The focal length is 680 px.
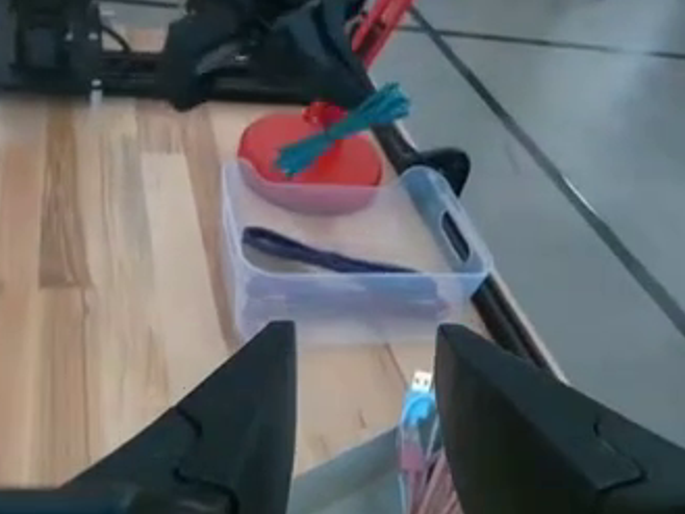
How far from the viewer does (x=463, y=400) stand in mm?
92

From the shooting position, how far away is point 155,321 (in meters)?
0.49

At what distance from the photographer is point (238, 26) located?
1.288ft

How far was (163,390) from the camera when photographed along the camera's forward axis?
1.463 ft

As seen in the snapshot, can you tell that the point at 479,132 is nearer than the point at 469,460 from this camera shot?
No

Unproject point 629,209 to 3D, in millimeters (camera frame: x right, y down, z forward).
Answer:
(1078, -183, 2602)

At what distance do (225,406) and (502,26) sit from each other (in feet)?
13.06

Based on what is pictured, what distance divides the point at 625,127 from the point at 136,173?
297.3 cm

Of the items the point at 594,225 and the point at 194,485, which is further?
the point at 594,225

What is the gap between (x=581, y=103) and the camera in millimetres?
3229

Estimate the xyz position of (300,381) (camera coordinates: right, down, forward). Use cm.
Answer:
(-3.0, 8.8, 48.2)

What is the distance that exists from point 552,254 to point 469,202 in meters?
0.33

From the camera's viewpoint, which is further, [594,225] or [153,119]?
[594,225]

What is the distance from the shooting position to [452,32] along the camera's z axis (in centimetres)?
352.6

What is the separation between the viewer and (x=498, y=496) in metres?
0.08

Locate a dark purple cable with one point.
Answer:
[319, 259]

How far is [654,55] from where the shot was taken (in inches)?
155.77

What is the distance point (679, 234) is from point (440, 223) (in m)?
2.28
